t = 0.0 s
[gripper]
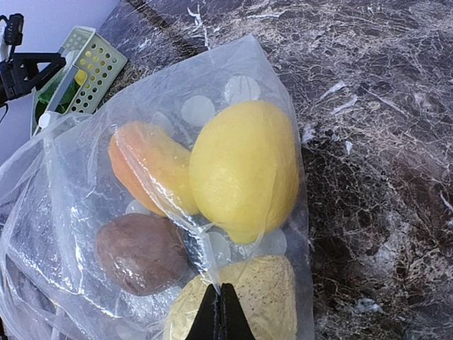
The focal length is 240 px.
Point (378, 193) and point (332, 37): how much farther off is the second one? Point (332, 37) is 1.8 inches farther back.
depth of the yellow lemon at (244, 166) Roughly 4.6 inches from the viewpoint.
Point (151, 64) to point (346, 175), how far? My estimate is 11.5 inches.
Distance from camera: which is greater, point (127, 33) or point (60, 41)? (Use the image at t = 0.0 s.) Point (60, 41) is farther.
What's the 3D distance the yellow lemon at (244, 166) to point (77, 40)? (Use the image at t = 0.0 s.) I'd say 24.1 inches.
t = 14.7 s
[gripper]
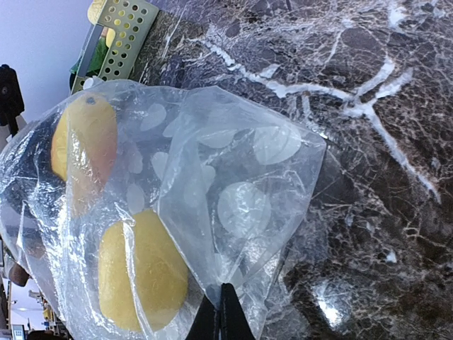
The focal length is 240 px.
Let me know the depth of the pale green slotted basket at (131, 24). Approximately 11.6 inches.
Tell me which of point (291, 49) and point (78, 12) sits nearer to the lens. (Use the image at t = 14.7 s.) Looks like point (291, 49).
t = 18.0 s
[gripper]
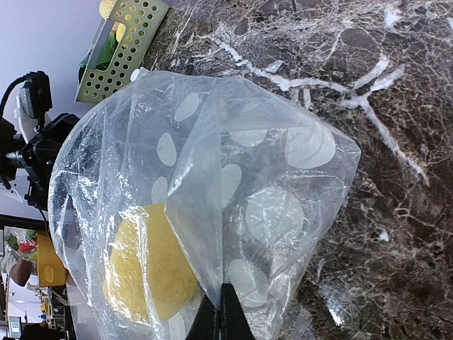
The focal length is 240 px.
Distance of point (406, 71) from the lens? 3.0 inches or so.
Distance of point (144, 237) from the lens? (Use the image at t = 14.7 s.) 5.3 inches.
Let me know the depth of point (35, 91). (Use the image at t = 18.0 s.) I'd say 8.2 inches.
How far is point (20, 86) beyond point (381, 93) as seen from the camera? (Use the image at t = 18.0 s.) Close to 4.4 inches.
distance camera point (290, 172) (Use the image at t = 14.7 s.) It's about 4.2 inches away.
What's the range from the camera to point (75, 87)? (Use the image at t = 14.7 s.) Somewhere near 11.8 inches.
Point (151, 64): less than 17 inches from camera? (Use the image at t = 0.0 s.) Yes.
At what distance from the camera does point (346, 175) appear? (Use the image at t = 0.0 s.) Roughly 5.6 inches from the viewpoint.
